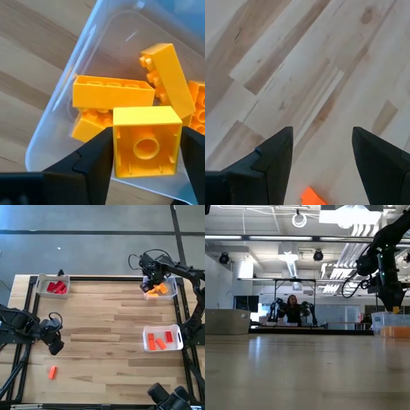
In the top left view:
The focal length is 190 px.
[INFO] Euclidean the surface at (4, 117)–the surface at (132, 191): 16.6 centimeters
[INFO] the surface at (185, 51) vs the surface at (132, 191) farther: The surface at (132, 191)
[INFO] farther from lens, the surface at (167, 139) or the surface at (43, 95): The surface at (43, 95)
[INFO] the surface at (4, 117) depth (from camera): 18.6 centimeters
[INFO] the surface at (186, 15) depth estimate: 15.1 centimeters
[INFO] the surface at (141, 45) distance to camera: 16.8 centimeters
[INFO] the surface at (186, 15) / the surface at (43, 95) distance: 14.7 centimeters
